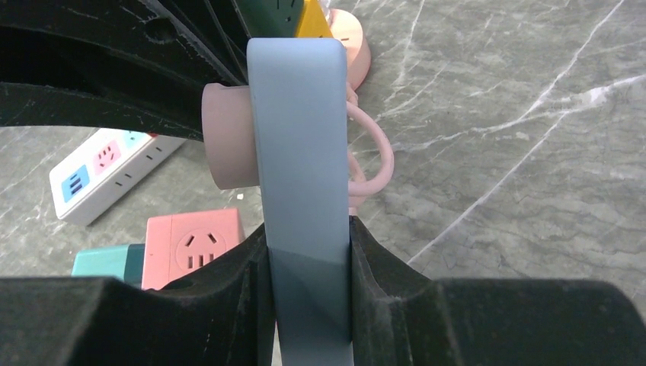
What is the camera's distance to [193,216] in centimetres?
22.1

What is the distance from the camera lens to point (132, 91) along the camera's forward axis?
0.112 meters

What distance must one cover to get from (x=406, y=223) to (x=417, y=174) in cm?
3.9

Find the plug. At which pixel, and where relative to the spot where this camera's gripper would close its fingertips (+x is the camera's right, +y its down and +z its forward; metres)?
(224, 137), offset (-0.026, -0.032, -0.049)

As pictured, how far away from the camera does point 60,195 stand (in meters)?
0.343

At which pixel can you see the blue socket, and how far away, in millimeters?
(301, 145), 96 millimeters

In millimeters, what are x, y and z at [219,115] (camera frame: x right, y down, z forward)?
(-33, -20, 99)

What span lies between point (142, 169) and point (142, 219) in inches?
1.99

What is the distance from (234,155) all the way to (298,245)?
0.114 ft

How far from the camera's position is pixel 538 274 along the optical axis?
0.641ft

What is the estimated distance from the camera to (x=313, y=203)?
0.102 m

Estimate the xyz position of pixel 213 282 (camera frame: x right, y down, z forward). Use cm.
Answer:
(-2.6, 2.3, 7.5)

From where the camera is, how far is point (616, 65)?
0.230 meters

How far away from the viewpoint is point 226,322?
6.7cm

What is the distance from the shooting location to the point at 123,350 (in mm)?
40

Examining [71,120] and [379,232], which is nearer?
[71,120]

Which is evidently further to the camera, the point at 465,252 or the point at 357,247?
the point at 465,252

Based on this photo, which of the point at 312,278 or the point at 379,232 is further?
the point at 379,232

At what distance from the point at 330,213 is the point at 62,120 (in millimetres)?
90
